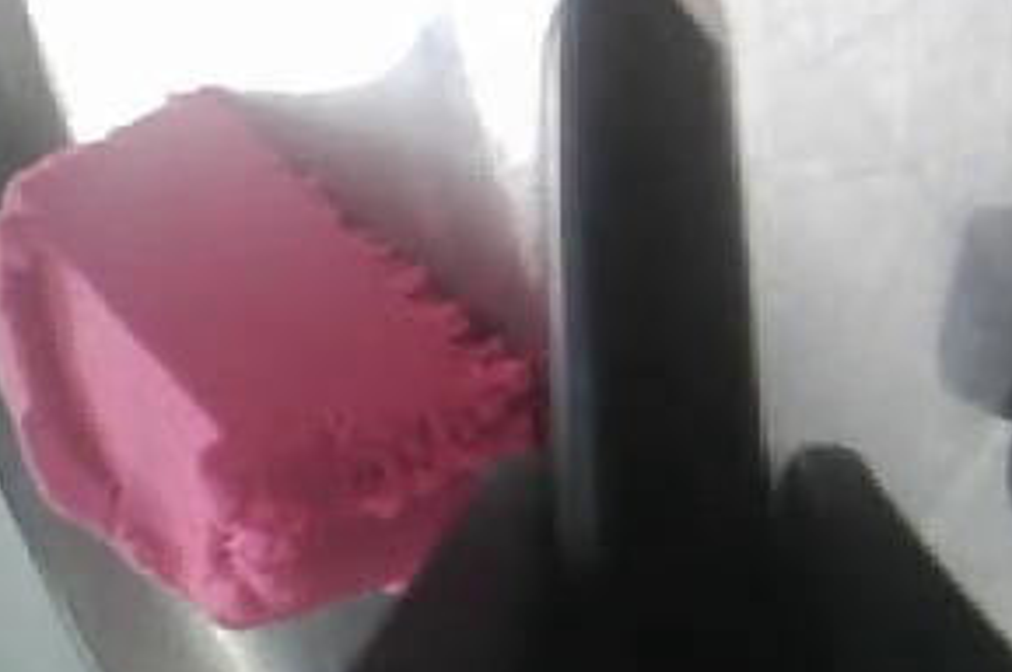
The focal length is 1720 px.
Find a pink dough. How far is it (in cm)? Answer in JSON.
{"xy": [253, 397], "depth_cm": 16.7}
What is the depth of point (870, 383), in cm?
13.5
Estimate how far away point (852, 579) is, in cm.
9.7
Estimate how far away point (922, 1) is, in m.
0.12
